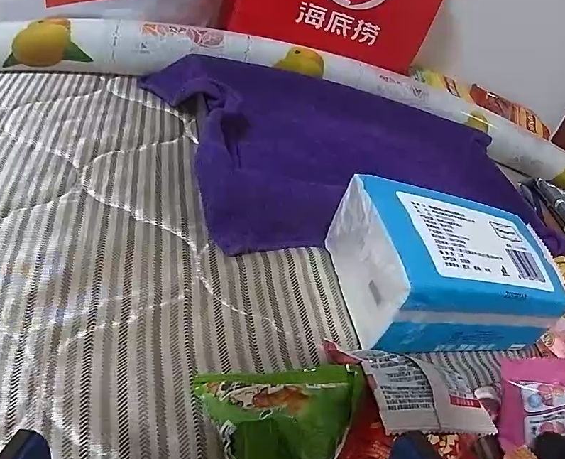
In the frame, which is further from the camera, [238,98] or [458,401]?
[238,98]

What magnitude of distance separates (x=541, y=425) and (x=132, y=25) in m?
0.425

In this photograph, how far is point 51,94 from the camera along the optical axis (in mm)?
332

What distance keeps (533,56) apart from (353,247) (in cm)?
64.8

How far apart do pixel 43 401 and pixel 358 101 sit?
40.3 cm

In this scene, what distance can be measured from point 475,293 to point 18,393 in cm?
22.3

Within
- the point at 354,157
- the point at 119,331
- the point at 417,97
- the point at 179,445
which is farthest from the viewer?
the point at 417,97

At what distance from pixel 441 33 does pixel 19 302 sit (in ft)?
2.128

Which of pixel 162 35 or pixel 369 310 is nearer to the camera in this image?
pixel 369 310

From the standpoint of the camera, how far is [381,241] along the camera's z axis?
22.2cm

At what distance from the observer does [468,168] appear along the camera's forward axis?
1.499 ft

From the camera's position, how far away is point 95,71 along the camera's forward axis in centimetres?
37.1

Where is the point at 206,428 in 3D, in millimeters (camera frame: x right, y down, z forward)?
(-31, 82, 165)

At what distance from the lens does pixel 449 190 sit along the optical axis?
0.420 meters

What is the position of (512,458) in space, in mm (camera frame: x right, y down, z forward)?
(90, 79, 131)

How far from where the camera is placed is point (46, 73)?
1.172ft

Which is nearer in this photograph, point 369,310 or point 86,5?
point 369,310

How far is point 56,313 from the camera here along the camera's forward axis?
182 mm

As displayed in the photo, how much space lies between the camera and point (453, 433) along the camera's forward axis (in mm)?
159

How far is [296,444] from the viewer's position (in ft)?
0.408

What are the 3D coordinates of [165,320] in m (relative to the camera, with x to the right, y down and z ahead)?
(-0.056, 0.043, 0.201)

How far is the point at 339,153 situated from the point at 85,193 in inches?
8.76

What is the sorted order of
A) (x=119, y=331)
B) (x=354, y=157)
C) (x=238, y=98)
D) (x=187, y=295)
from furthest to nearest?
(x=354, y=157) > (x=238, y=98) > (x=187, y=295) > (x=119, y=331)
